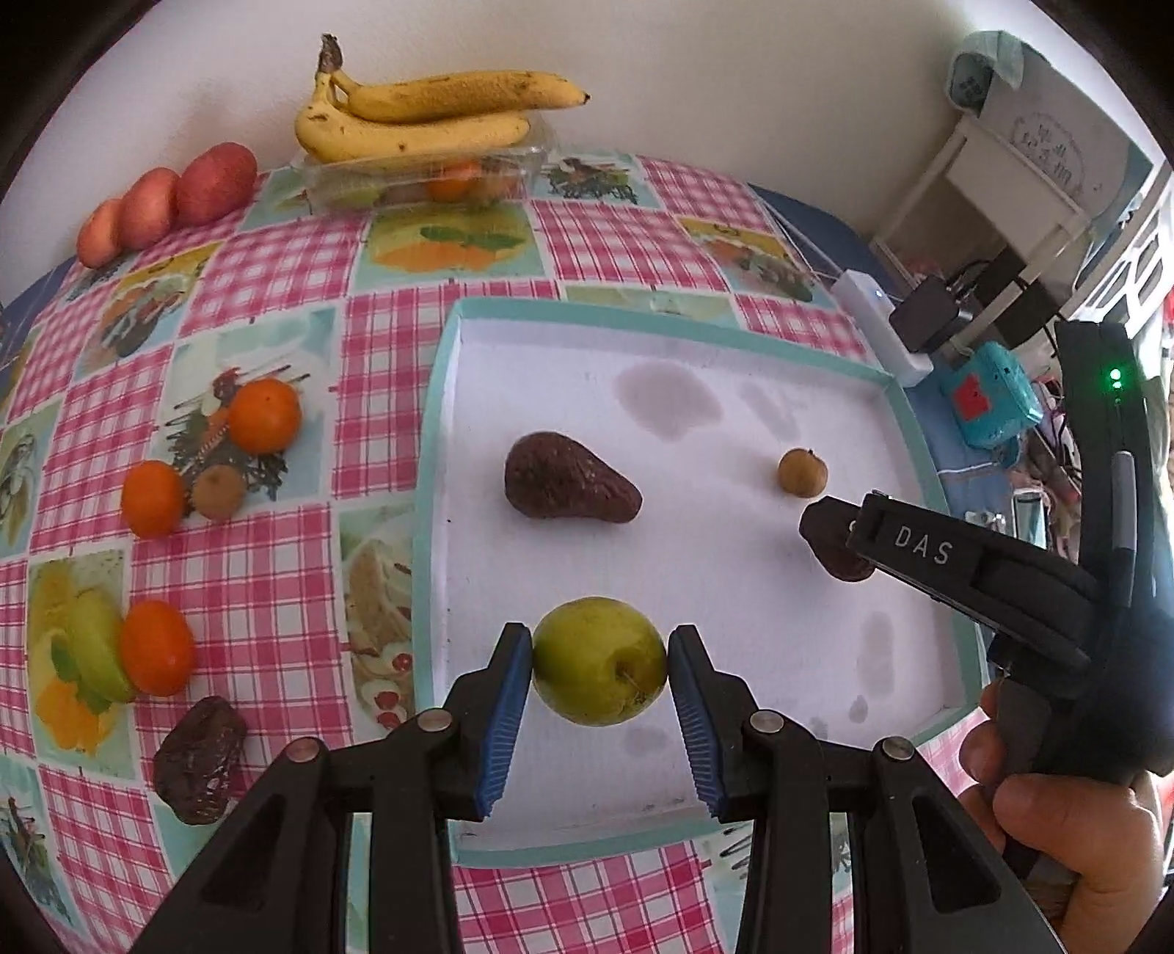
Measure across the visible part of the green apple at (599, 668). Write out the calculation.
True size ~ 3.4 cm
Endpoints: (599, 596), (599, 726)
Size in pixels = 726 - 596 = 130 px
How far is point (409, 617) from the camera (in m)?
0.16
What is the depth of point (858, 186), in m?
0.40
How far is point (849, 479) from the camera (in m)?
0.24
